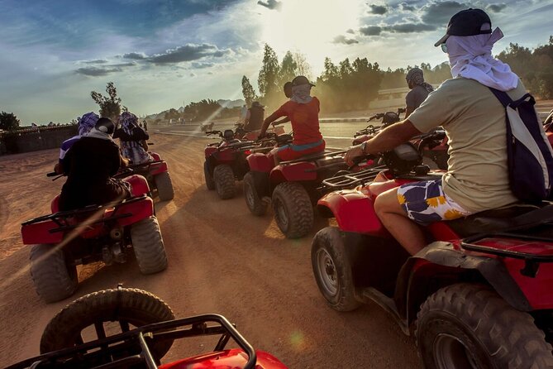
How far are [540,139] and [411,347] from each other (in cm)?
168

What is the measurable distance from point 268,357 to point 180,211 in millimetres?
6255

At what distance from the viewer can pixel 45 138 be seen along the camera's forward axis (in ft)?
105

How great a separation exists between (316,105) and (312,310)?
11.4ft

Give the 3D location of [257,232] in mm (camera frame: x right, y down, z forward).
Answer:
(-294, 748, 5734)

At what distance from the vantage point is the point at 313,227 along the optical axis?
5566mm

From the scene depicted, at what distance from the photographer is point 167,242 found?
5.82 meters

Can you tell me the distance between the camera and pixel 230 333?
1590 mm

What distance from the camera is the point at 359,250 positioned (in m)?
2.86

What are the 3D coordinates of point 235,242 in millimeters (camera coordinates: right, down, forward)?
(-596, 845, 5457)

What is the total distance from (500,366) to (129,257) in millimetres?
4837

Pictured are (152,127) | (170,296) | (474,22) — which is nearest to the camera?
(474,22)

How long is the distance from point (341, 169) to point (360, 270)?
2.41 m

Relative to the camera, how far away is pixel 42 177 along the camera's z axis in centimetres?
1631

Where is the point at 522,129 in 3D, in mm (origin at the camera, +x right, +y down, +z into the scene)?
(1289, -289, 1947)

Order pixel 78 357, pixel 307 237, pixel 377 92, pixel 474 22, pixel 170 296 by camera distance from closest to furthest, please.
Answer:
pixel 78 357 → pixel 474 22 → pixel 170 296 → pixel 307 237 → pixel 377 92

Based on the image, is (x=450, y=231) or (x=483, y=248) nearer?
(x=483, y=248)

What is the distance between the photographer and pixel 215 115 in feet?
250

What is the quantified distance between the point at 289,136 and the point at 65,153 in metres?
3.58

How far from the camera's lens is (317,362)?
8.89 feet

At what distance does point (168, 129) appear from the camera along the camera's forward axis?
5959cm

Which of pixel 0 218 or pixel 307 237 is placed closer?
pixel 307 237

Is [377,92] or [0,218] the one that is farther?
[377,92]
